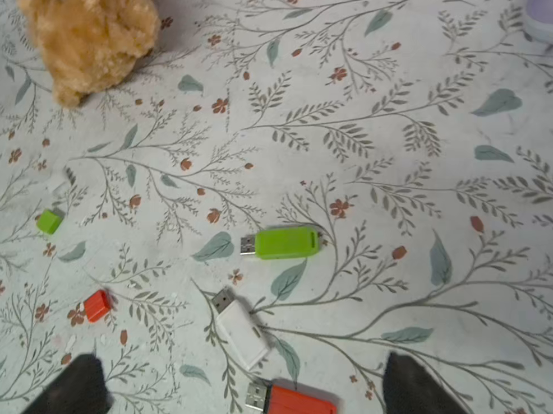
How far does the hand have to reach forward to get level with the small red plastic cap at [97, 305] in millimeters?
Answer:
150 mm
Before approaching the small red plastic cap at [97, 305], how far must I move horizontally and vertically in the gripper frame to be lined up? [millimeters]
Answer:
left 115 mm / down 132 mm
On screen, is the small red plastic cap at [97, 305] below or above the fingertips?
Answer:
above
